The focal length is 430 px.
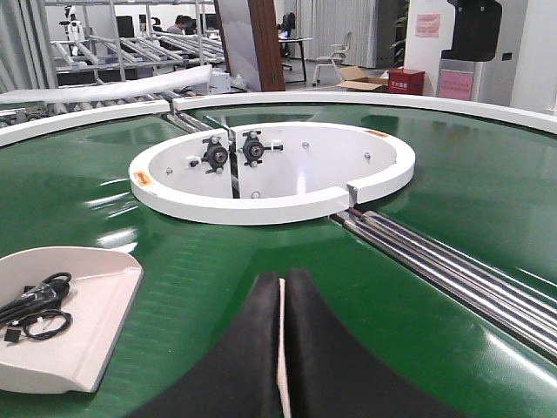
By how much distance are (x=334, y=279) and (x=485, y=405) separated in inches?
9.16

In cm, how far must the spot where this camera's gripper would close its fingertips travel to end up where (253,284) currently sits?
45.3

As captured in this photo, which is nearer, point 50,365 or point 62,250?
point 50,365

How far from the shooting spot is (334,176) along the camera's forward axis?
1.203 meters

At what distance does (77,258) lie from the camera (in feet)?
1.935

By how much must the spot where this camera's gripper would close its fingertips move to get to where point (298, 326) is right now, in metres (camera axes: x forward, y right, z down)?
(-0.032, 0.004, -0.003)

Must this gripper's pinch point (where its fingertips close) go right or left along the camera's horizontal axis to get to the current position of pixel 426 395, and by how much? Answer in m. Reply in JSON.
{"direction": "right", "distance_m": 0.022}

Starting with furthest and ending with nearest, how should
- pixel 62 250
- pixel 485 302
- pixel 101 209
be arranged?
pixel 101 209, pixel 62 250, pixel 485 302

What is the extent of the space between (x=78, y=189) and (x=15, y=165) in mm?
289

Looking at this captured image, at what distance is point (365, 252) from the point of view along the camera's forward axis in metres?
0.648

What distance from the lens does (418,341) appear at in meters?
0.473

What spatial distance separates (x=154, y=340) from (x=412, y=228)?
446mm

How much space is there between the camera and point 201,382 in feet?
0.221

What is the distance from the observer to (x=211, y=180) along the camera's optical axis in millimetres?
1178

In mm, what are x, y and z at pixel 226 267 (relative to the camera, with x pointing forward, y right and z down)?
(619, -76, 106)

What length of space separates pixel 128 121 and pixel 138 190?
755 millimetres

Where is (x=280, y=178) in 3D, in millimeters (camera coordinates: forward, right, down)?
(1269, 4, -45)

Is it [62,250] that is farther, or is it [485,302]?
[62,250]

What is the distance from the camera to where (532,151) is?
1074 mm

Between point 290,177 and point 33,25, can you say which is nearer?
point 290,177

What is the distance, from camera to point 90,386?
42.0 centimetres

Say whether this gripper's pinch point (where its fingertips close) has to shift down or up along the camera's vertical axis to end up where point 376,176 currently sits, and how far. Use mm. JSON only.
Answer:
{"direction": "up", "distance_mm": 65}

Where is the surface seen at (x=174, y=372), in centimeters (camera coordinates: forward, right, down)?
(44.1, -10.7, 18.2)

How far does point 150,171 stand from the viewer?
0.907 m

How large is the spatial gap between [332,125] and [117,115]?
2.539 feet

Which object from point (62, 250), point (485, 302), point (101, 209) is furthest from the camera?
point (101, 209)

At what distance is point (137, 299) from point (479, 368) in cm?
40.5
